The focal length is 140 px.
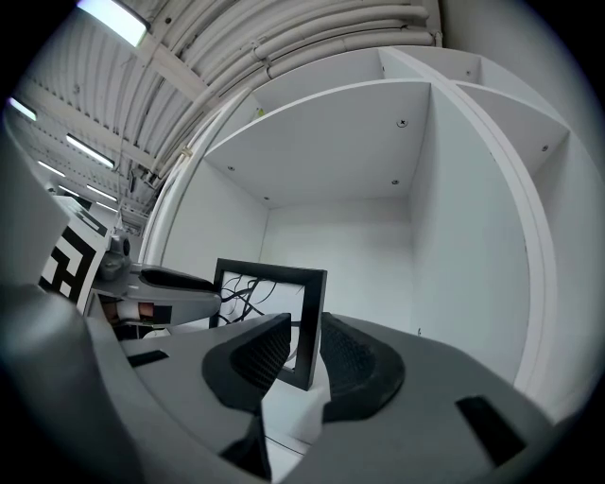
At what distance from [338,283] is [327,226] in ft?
0.444

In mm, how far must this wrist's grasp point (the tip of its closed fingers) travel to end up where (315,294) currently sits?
26

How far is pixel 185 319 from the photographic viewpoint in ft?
0.336

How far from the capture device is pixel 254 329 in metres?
0.074

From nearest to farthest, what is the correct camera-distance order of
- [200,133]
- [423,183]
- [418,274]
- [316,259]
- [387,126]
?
[387,126] < [423,183] < [418,274] < [316,259] < [200,133]

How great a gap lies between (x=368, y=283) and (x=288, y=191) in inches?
10.75

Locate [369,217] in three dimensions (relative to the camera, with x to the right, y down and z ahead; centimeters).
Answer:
(14.8, -5.4, 30.4)

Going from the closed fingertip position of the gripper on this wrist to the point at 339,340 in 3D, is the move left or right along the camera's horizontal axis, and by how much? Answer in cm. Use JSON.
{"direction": "right", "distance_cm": 3.0}

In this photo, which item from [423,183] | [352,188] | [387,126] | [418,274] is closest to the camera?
[387,126]

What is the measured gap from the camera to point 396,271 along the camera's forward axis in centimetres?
25.3

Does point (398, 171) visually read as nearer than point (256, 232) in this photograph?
Yes

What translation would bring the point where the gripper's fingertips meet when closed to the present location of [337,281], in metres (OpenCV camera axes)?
(0.080, 0.032, 0.193)

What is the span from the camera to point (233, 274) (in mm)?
163

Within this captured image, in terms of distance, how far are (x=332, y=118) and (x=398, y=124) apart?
0.291ft

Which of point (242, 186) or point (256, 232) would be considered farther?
point (256, 232)

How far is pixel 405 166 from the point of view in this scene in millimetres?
200

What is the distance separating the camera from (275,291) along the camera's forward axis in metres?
0.138

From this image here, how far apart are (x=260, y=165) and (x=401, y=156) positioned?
0.831 ft

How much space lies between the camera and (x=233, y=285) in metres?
0.160

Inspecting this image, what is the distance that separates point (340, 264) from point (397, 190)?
0.662 ft

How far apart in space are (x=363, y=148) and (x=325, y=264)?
0.782 feet

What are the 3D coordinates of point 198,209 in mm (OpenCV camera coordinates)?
(-208, -65, 246)

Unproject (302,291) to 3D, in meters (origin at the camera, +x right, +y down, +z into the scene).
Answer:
(0.000, 0.046, 0.129)

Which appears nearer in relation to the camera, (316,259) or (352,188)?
(352,188)

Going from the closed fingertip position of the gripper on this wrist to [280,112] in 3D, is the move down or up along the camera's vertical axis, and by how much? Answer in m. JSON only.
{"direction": "up", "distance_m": 0.227}

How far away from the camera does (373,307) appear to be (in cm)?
25.5

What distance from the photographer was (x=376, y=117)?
0.448ft
